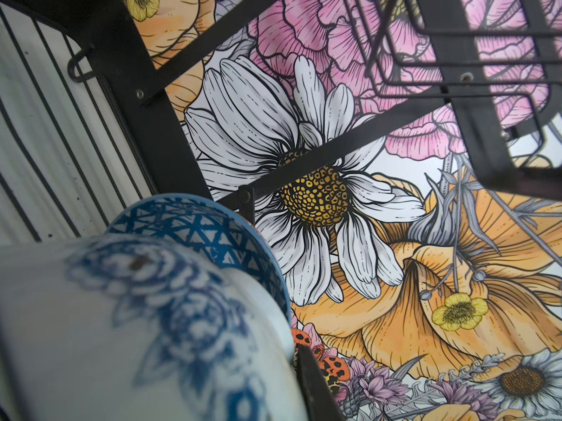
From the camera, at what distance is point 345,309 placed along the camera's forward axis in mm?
343

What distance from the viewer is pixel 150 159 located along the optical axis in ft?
0.618

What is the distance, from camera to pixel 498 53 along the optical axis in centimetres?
23.8

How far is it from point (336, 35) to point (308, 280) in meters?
0.278

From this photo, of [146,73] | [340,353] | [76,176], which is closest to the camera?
[76,176]

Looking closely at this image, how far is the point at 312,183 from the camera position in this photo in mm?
299

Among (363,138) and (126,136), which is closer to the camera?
(363,138)

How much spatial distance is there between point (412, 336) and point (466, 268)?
11.8 centimetres

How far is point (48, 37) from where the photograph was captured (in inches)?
6.53

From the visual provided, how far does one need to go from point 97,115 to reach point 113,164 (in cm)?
3.8

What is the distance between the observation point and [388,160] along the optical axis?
27.8 cm

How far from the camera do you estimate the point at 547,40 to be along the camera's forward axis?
12.1 cm

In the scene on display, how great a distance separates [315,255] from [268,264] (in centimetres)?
21.9

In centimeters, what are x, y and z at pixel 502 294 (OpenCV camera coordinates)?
(28.2, 10.1, 30.1)

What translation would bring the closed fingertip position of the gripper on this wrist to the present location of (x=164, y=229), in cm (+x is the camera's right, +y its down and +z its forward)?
(-7.2, -4.3, 5.9)

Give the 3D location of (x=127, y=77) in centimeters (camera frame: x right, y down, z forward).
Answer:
(-11.6, -9.3, 18.0)

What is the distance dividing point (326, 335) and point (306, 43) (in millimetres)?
366

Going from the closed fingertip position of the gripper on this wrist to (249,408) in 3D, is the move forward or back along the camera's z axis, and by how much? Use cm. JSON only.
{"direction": "back", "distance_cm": 4.8}

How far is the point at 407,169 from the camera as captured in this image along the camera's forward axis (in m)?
0.278

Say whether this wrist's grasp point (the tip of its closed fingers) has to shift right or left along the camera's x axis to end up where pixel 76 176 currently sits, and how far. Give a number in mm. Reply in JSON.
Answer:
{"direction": "left", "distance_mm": 126}

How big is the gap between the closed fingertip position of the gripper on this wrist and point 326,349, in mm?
329

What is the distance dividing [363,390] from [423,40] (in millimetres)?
460

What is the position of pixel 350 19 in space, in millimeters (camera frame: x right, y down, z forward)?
(69, -178, 248)

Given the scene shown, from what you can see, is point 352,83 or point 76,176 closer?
point 76,176

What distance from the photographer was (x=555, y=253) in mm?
279

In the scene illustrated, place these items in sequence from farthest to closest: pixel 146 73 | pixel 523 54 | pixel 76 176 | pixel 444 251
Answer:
pixel 444 251 → pixel 523 54 → pixel 146 73 → pixel 76 176

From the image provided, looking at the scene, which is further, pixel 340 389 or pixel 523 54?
pixel 340 389
